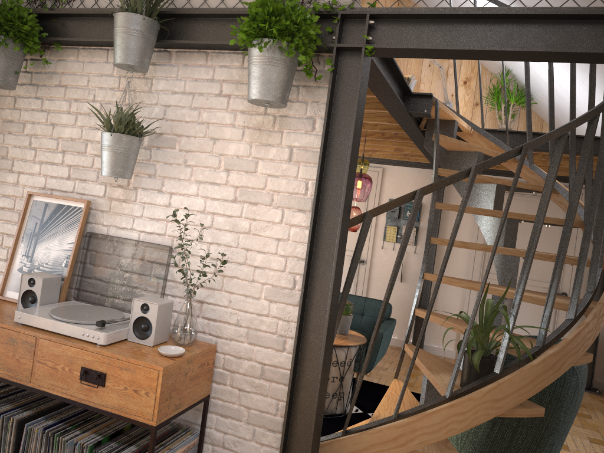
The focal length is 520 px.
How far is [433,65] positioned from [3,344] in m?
5.96

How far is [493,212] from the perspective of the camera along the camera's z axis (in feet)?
11.0

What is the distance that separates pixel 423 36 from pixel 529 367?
1.52 m

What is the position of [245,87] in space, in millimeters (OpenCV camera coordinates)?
(-270, -553, 2478)

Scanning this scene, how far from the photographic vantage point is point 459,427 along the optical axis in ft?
7.44

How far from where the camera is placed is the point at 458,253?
21.8ft

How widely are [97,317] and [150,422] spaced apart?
574 mm

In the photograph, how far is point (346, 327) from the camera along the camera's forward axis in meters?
4.47

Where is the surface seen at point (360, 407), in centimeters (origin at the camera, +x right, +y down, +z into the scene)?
(51, 175, 451)

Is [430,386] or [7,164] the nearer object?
[430,386]

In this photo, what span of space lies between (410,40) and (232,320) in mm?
1475

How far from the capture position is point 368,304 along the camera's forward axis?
18.2ft

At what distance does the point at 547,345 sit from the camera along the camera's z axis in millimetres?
2439

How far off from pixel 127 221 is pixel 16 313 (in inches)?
25.4

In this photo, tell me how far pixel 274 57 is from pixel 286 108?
31cm

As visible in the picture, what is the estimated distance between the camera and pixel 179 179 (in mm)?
2573

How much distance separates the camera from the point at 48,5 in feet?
9.47

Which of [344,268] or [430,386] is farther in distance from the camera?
[344,268]

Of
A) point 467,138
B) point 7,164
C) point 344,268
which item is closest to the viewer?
point 7,164

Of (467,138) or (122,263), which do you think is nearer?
(122,263)

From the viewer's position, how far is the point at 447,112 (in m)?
3.69

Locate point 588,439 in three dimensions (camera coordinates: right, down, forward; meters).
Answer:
(2.46, 2.01, 4.47)

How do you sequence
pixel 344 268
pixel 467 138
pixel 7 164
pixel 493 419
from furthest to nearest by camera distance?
pixel 344 268, pixel 467 138, pixel 493 419, pixel 7 164
